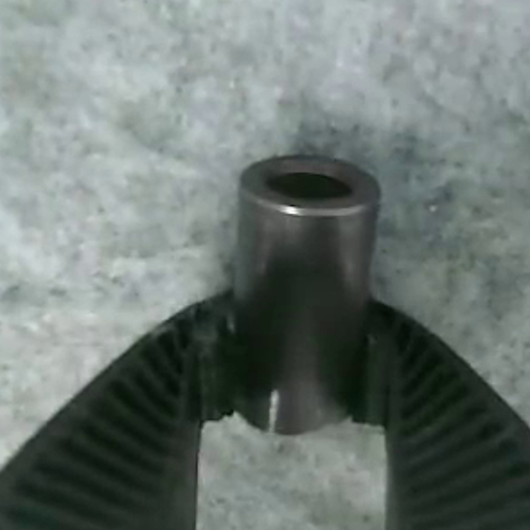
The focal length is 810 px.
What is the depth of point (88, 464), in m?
0.089
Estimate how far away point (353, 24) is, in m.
0.113
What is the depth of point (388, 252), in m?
0.122
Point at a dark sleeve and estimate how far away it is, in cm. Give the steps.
Pixel: (306, 272)
Endpoints: (294, 433), (311, 155)
Apparent size = √((311 − 294)² + (433 − 155)²) = 279 px
True size ≈ 3.8 cm
Depth = focal length × true size ÷ apparent size = 810 × 3.8 ÷ 279 = 11.0 cm
